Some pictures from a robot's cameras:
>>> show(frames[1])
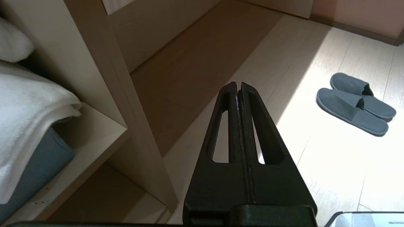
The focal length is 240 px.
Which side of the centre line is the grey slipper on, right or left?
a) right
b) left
a)

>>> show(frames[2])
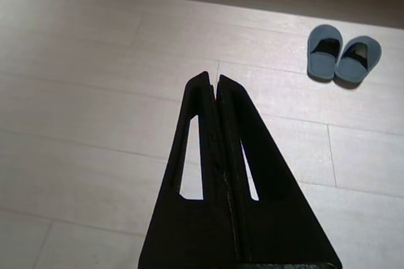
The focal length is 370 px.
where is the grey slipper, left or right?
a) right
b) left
a)

